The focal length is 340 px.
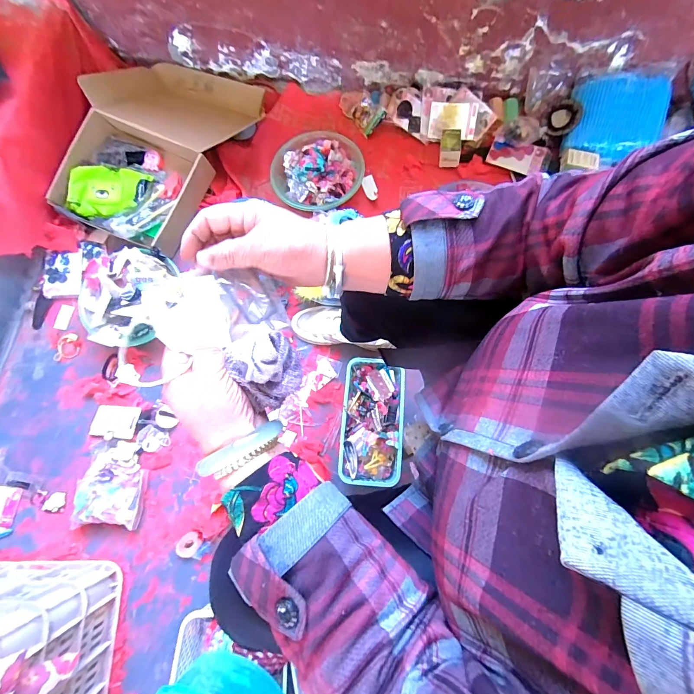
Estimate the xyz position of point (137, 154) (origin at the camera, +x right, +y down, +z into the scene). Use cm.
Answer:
(-55.5, -50.9, 90.5)

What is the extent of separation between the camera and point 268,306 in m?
0.308

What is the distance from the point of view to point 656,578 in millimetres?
104

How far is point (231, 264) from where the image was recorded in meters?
0.287

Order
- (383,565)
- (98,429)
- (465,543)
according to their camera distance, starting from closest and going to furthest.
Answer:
(465,543)
(383,565)
(98,429)

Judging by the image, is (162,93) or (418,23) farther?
(162,93)

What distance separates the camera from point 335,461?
0.756 m

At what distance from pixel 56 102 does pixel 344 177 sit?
30.98 inches

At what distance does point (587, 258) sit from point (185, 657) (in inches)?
32.91

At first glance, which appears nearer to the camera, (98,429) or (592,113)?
(98,429)

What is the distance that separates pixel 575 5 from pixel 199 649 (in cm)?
152.7

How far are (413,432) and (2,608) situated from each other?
26.86 inches

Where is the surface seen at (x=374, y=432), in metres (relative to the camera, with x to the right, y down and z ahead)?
(0.057, 0.177, 0.711)

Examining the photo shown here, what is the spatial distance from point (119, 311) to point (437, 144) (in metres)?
0.931

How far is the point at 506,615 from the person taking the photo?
169mm

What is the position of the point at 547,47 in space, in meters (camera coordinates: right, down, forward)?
(0.499, -0.747, 0.853)

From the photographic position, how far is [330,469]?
0.739m

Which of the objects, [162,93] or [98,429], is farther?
[162,93]

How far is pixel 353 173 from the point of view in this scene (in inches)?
35.57

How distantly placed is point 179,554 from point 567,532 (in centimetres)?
80.7

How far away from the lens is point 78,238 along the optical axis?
91.1 cm

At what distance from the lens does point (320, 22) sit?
2.901 feet

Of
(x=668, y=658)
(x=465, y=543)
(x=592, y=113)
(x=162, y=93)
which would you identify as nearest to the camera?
(x=668, y=658)
